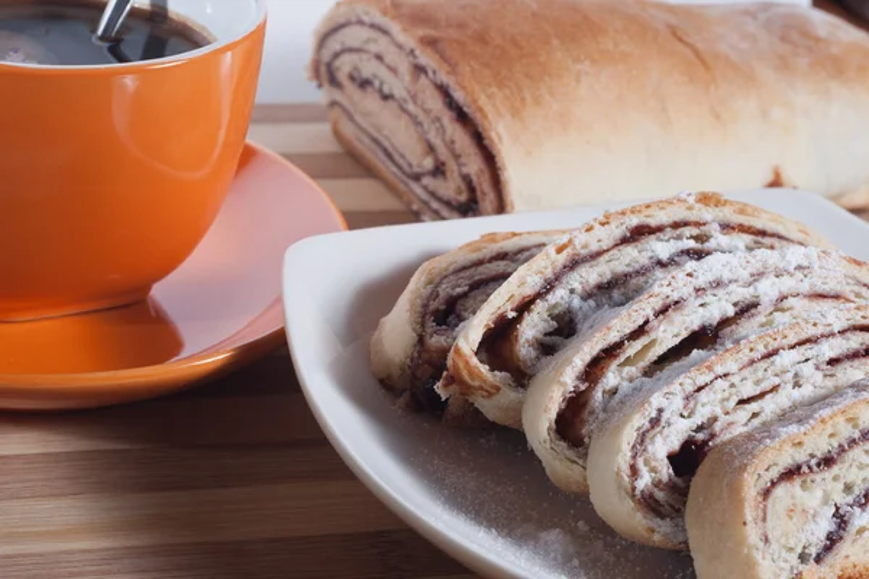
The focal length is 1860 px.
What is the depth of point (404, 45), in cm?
59.2
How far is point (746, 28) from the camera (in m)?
0.641
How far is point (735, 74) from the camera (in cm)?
61.3
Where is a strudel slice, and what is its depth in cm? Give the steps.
Pixel: (594, 288)
Edge pixels: (438, 387), (748, 204)
Span in pixels = √((748 − 438)² + (387 − 204)²) = 360 px
Physical span ≈ 8.3 cm
Depth = focal length × physical span / span in pixels = 1860 × 8.3 / 360 = 42.9 cm
